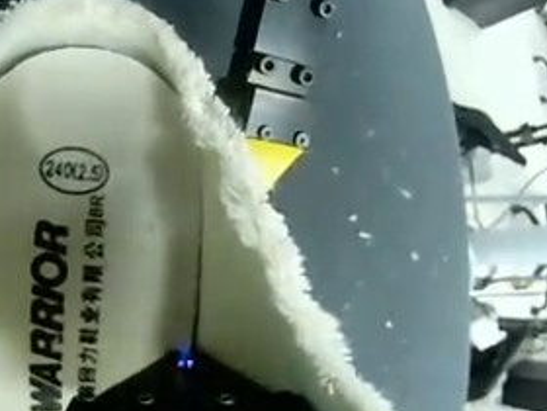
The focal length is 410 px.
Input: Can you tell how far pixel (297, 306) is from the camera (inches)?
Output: Around 3.3 inches.
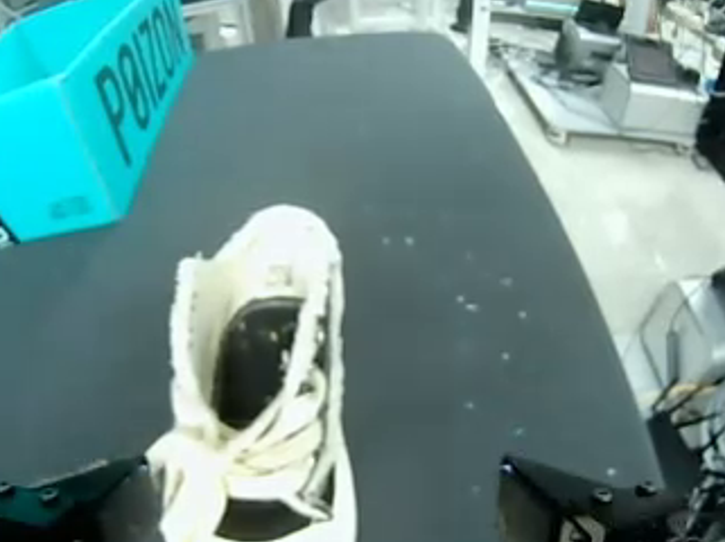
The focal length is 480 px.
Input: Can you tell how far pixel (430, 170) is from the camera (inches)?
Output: Around 17.3 inches.
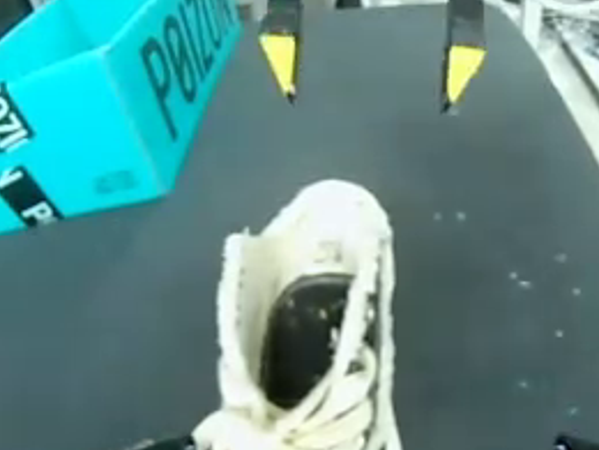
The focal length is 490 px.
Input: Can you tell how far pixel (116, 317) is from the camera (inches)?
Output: Around 13.9 inches.
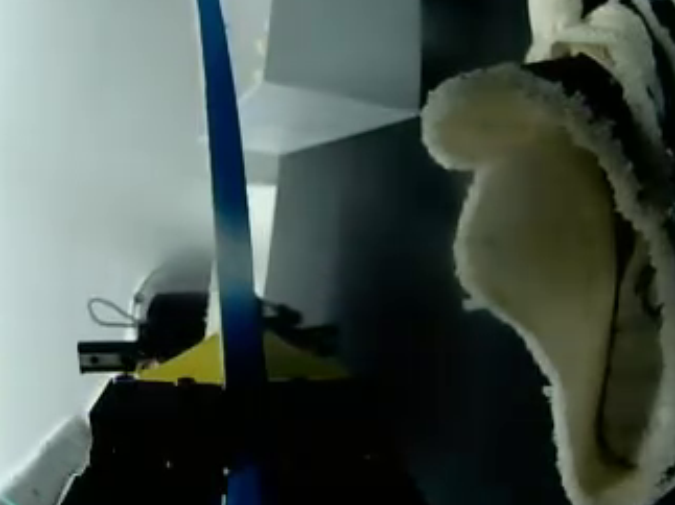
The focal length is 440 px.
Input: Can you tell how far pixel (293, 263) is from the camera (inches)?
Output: Around 24.4 inches.
